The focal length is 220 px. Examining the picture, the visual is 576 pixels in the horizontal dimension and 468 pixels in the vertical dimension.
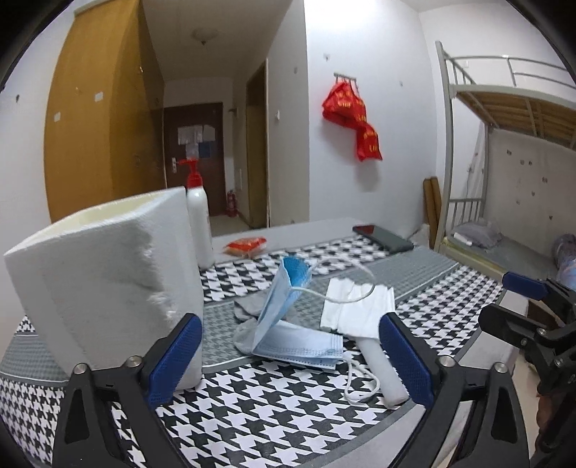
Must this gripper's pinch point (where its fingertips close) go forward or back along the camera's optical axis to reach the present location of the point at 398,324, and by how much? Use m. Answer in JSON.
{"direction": "back", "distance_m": 0.037}

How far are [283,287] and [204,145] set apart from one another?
3863 millimetres

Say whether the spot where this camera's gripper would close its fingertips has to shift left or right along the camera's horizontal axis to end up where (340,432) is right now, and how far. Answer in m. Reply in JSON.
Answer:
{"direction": "right", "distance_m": 0.041}

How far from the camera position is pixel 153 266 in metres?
0.122

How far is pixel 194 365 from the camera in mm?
165

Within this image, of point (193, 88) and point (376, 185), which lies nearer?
point (376, 185)

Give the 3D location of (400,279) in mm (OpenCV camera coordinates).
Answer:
(188, 49, 342)

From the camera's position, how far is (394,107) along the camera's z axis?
4.759ft

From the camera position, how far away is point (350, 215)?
164.1cm

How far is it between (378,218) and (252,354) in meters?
1.794

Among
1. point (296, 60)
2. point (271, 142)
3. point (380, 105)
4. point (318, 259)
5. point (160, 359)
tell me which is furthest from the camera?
point (271, 142)

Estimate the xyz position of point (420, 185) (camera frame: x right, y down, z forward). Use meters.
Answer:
(1.312, -0.653, 1.887)

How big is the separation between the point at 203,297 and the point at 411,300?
0.994 feet

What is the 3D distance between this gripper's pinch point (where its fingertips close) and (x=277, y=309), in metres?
0.051

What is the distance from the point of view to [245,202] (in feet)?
10.270

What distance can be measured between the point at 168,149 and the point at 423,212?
3.808 m

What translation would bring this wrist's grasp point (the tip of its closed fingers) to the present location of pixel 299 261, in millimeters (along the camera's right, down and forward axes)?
(8, -26, 54)

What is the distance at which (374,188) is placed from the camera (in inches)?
64.82

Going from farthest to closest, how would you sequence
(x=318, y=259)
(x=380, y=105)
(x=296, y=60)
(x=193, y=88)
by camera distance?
(x=193, y=88)
(x=380, y=105)
(x=296, y=60)
(x=318, y=259)

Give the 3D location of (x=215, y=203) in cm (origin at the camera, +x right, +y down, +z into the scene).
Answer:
(-131.1, -84.4, 372.0)

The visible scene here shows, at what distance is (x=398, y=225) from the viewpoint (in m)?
1.924

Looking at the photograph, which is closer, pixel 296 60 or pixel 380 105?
pixel 296 60

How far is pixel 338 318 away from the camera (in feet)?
0.799

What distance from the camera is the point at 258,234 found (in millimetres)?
557

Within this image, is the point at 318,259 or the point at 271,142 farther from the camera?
the point at 271,142

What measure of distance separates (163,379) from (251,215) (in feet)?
9.735

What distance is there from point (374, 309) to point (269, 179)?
6.644ft
